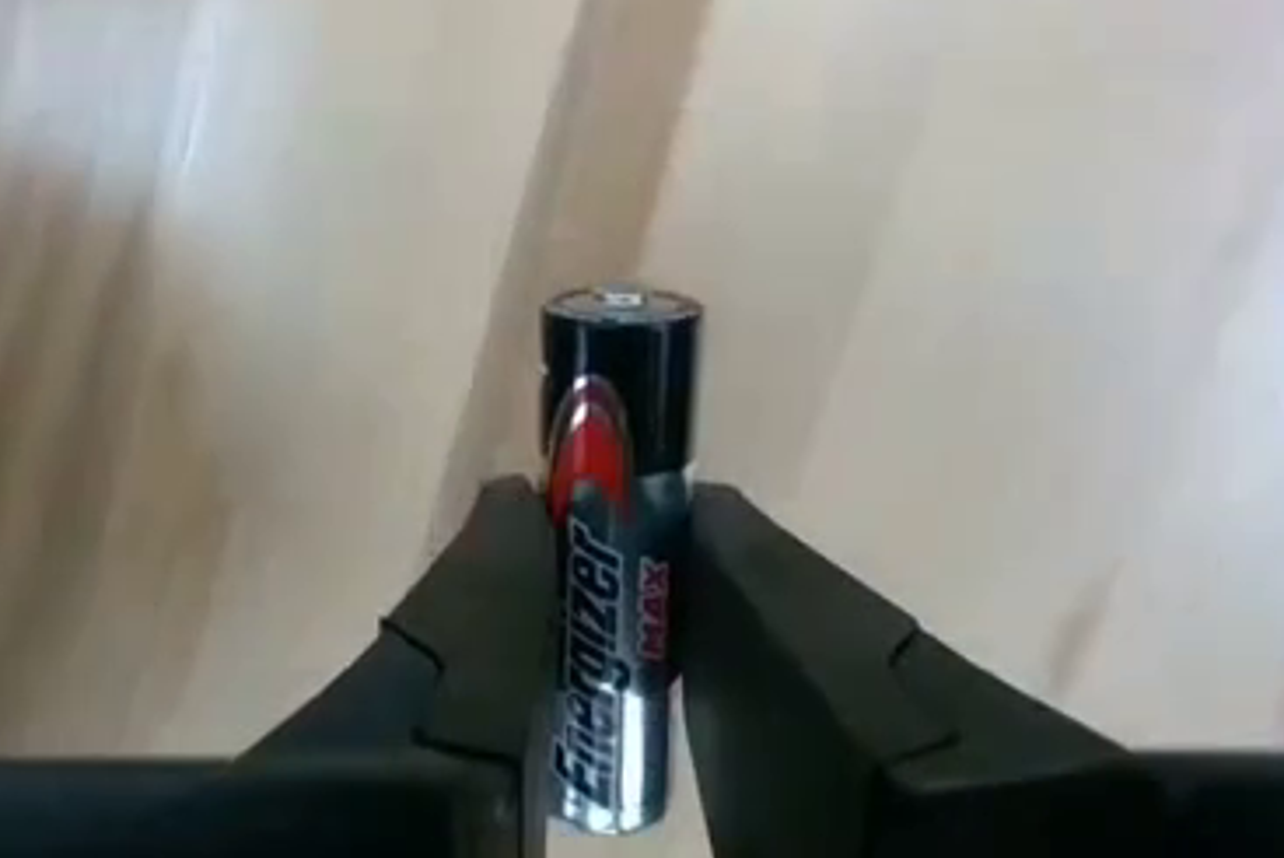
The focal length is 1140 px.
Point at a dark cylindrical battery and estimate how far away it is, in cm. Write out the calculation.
Position in the image: (617, 327)
Edge pixels: (621, 285), (621, 831)
Size in the image = 831 − 285 = 546 px
True size ≈ 4.7 cm
Distance from the camera = focal length × true size ÷ size in the image = 1140 × 4.7 ÷ 546 = 9.8 cm
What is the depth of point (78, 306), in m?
0.146
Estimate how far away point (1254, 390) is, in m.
0.158
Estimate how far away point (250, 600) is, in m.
0.152
